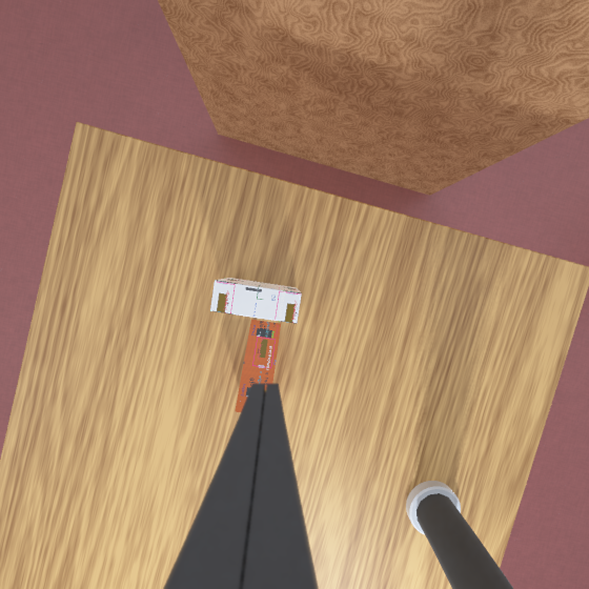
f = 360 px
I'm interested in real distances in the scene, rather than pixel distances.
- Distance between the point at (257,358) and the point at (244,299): 14.7 cm
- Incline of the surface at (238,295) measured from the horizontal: 0°
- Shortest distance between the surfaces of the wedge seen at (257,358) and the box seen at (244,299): 2.3 cm
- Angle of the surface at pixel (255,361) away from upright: 59°
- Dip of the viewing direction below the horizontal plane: 85°
